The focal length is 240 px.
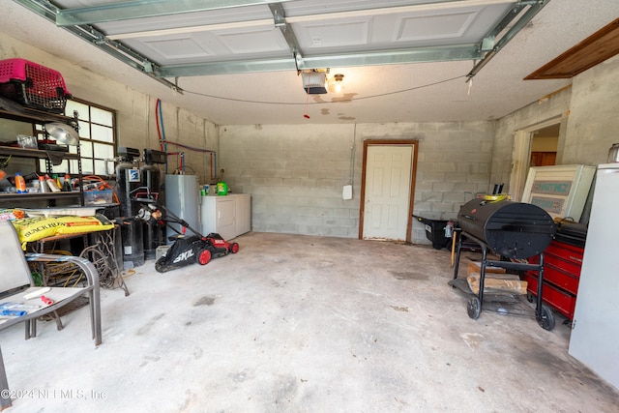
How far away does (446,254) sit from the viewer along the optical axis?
404 cm

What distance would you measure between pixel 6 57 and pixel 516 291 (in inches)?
199

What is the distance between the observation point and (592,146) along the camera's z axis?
233 cm

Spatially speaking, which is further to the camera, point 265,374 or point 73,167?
point 73,167

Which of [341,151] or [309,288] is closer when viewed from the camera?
[309,288]

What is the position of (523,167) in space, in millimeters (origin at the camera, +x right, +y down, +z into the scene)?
(3296, -595, 3643)

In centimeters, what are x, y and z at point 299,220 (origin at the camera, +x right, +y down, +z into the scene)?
(-23, 30, 529)

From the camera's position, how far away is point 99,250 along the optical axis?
231cm

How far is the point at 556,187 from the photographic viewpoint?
8.40 feet

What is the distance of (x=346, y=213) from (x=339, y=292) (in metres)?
2.68

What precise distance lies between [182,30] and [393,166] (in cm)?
401

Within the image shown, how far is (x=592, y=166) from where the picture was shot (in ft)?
7.54

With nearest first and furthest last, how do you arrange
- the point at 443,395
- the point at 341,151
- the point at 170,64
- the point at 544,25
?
the point at 443,395 < the point at 544,25 < the point at 170,64 < the point at 341,151

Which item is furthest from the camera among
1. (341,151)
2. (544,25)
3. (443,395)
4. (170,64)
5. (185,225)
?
(341,151)

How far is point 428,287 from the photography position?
8.91 ft

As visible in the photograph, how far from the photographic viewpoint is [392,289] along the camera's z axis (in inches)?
104

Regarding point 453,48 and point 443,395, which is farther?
point 453,48

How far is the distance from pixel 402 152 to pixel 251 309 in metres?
4.06

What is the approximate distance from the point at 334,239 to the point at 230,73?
3491 millimetres

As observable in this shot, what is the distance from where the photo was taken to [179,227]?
12.4ft

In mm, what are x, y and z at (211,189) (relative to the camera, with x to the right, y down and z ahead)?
(-1830, -325, 4414)

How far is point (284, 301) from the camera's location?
90.5 inches

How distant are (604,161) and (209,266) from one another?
4.36 meters
